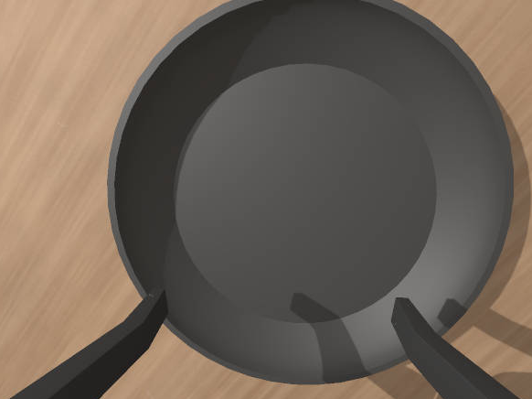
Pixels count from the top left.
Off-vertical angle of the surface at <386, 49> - 46 degrees
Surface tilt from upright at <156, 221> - 49 degrees
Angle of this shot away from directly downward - 11 degrees
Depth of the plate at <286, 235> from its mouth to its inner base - 19 millimetres
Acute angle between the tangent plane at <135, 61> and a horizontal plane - 0 degrees
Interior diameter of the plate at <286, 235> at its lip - 160 millimetres
